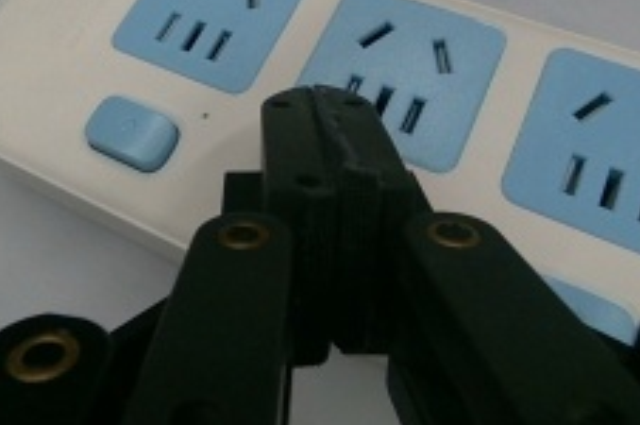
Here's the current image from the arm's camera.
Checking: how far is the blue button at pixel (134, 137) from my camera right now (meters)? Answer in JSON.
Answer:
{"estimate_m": 0.119}
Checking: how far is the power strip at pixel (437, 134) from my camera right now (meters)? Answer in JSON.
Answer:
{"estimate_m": 0.113}
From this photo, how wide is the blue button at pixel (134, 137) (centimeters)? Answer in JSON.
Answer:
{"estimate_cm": 1.2}
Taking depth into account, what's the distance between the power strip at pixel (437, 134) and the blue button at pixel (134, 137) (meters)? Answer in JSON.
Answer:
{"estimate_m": 0.057}
